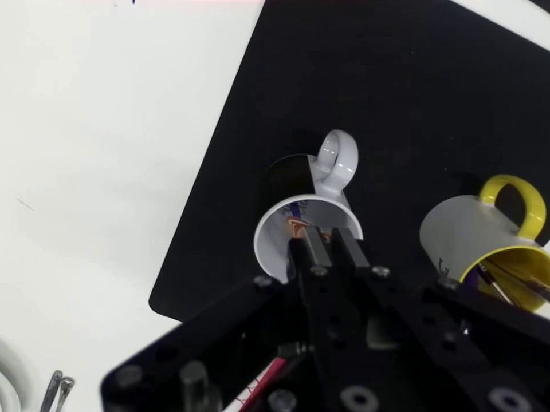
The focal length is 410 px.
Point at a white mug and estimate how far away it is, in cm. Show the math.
Position in the image: (470, 235)
Edge pixels: (434, 207), (549, 254)
Span in pixels = √((549 − 434)² + (254 − 207)²) = 124 px
Physical span ≈ 11.0 cm
Depth = focal length × physical span / span in pixels = 410 × 11.0 / 124 = 36.4 cm
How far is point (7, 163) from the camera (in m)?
0.428
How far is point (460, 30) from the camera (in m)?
0.343
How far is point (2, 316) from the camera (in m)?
0.530
